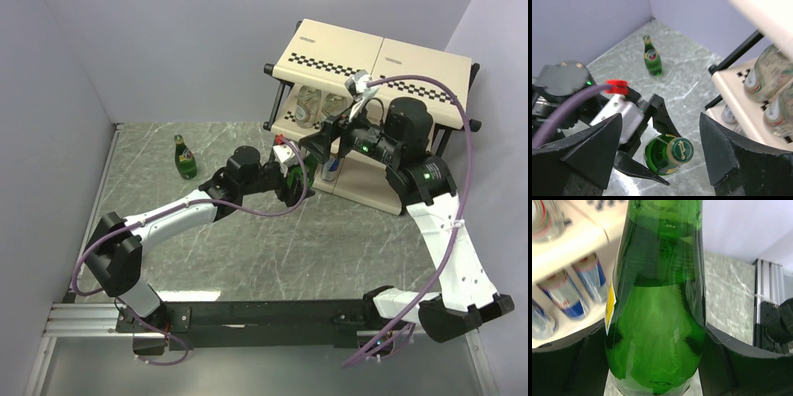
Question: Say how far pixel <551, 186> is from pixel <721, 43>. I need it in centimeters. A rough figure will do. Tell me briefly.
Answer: Just about 72 centimeters.

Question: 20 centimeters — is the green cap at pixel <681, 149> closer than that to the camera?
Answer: yes

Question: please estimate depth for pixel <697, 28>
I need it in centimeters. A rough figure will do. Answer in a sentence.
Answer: I'd estimate 72 centimeters.

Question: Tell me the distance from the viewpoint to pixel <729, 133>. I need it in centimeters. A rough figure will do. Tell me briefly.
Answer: 9 centimeters from the camera.

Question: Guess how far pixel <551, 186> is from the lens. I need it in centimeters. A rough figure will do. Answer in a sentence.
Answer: It's about 6 centimeters away.

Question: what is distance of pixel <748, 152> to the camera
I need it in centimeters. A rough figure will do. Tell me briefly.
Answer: 6 centimeters or so.

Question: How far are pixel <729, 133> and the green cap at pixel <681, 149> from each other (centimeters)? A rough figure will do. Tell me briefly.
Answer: Estimated: 9 centimeters.

